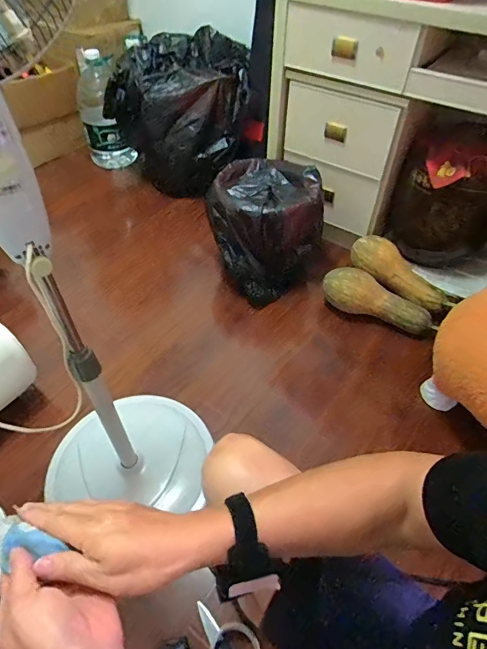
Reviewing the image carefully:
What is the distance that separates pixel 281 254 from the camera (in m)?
1.242

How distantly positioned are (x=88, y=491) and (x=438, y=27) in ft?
4.434

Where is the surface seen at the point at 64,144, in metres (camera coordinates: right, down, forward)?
(-0.874, -0.882, 2.009)

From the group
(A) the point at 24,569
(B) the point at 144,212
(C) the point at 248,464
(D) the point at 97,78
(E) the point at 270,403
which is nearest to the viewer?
(A) the point at 24,569

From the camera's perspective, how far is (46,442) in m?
1.007

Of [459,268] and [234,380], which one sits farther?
[234,380]

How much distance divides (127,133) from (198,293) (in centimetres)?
85.1

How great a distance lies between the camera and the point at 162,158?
5.339 ft

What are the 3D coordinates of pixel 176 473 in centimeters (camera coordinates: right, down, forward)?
(-15.1, 33.6, 92.7)

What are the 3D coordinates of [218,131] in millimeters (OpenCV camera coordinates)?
(-95, -730, 1553)

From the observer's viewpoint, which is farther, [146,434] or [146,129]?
[146,129]

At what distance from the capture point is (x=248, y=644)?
2.455 feet

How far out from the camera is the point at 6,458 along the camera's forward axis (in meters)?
0.961

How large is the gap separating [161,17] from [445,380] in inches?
73.83

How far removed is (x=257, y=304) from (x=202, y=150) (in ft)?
2.288

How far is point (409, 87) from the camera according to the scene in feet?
3.507

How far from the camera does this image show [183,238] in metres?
1.988

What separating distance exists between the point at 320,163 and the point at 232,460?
3.751 ft

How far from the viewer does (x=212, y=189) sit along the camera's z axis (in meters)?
1.256

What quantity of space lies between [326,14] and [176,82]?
607 mm

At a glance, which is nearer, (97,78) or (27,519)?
(27,519)

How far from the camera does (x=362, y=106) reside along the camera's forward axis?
46.13 inches

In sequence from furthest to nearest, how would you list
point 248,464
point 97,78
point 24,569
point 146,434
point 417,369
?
1. point 97,78
2. point 417,369
3. point 146,434
4. point 248,464
5. point 24,569
